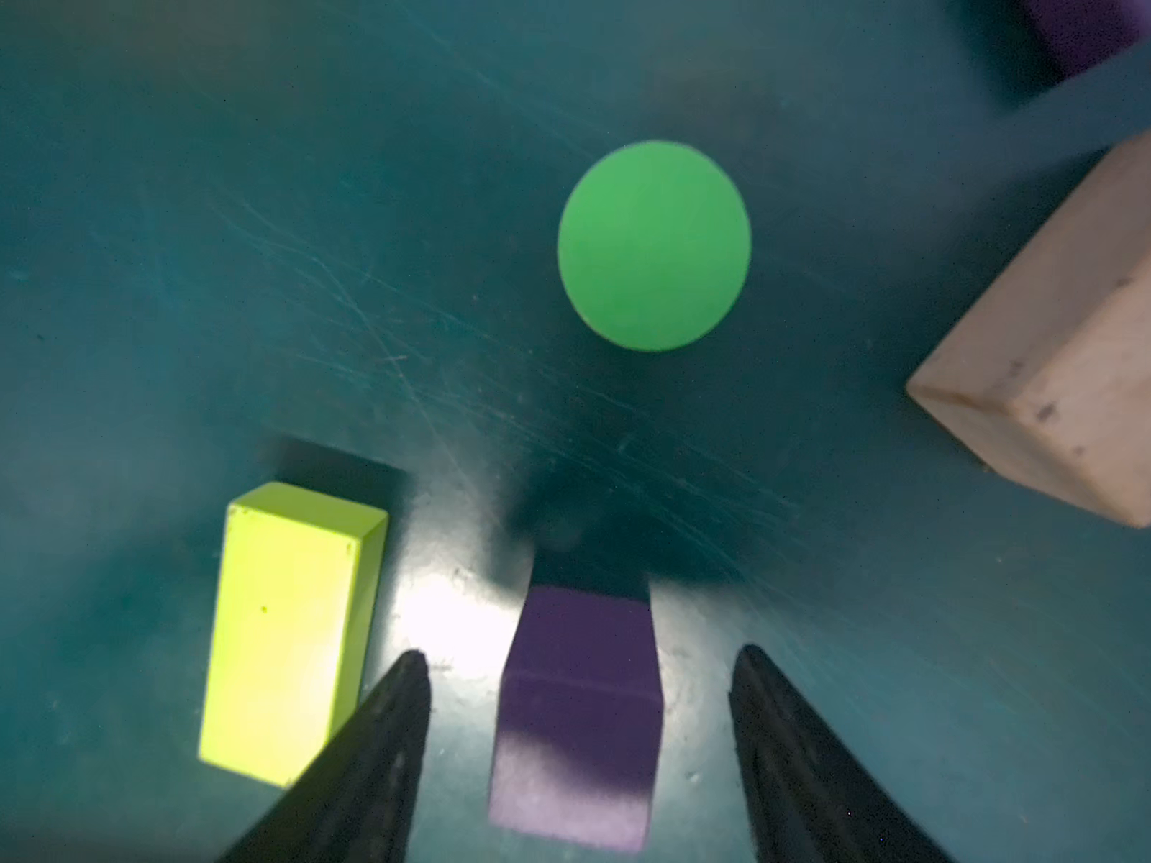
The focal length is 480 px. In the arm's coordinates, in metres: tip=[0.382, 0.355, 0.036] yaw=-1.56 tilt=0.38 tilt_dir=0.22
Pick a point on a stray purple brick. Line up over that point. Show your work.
Stray purple brick: at (580, 705)
Spot straight below the gripper: (571, 687)
Gap right in the image: about 0.002 m
Gap up in the image: about 0.003 m
Image right, in the arm's axes = (cos(yaw), sin(yaw)) = (cos(-1.56), sin(-1.56)) = (0.011, -1.000)
Image up, in the arm's axes = (-sin(yaw), cos(yaw)) = (1.000, 0.011)
Move = gap right * image right + gap up * image up = 0.002 * (0.011, -1.000) + 0.003 * (1.000, 0.011) = (0.003, -0.002) m
Target = tip + move = (0.382, 0.355) + (0.003, -0.002) = (0.385, 0.353) m
Length of the move = sqrt(0.003^2 + (-0.002)^2) = 0.004 m
Lined up before moving (within 0.02 m)? 0.004 < 0.02, so yes
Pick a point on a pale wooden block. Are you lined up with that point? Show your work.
Pale wooden block: at (1094, 375)
Spot straight below the gripper: (571, 687)
Gap right in the image: about 0.080 m
Gap up in the image: about 0.057 m
Image right, in the arm's axes = (cos(yaw), sin(yaw)) = (cos(-1.56), sin(-1.56)) = (0.011, -1.000)
Image up, in the arm's axes = (-sin(yaw), cos(yaw)) = (1.000, 0.011)
Move = gap right * image right + gap up * image up = 0.080 * (0.011, -1.000) + 0.057 * (1.000, 0.011) = (0.058, -0.079) m
Target = tip + move = (0.382, 0.355) + (0.058, -0.079) = (0.440, 0.276) m
Length of the move = sqrt(0.058^2 + (-0.079)^2) = 0.098 m
Lined up (within 0.02 m)? 0.098 >= 0.02, so no
